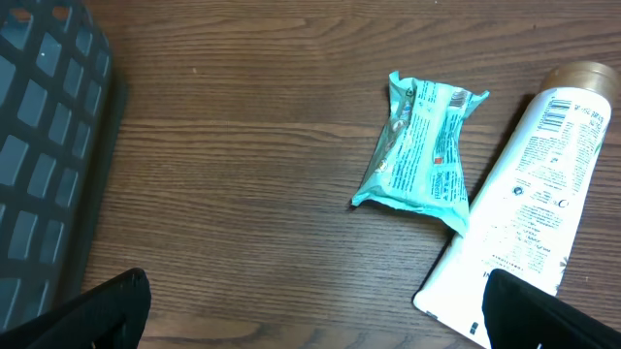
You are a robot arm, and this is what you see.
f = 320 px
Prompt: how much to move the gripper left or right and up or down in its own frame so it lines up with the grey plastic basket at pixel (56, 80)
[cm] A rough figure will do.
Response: 16 cm left; 4 cm up

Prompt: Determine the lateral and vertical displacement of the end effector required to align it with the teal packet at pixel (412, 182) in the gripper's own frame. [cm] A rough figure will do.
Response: 7 cm right; 3 cm down

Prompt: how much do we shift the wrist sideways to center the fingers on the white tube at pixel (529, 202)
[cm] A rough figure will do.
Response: 14 cm right

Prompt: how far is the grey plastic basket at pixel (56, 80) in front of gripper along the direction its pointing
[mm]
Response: 134 mm

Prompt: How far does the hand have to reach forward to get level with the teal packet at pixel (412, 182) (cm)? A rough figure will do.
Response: 12 cm

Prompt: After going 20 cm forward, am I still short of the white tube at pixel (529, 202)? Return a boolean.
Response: false

